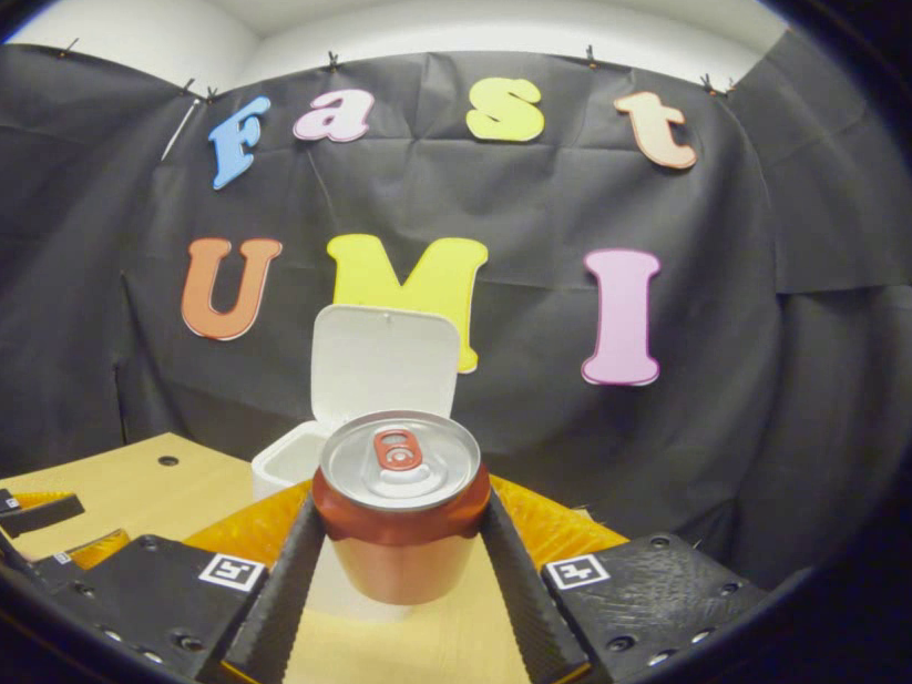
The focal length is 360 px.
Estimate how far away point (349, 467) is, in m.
0.111
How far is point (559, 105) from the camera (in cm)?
67.0
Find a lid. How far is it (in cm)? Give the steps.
Position in the image: (386, 349)
Endpoints: (311, 364), (455, 369)
Size in the image = √((455 - 311)² + (369 - 364)²) = 144 px
True size ≈ 19.3 cm
Distance = focal length × true size / size in the image = 360 × 19.3 / 144 = 48.2 cm
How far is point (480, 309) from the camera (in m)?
0.703
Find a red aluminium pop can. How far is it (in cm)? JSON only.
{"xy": [400, 488], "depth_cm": 10.3}
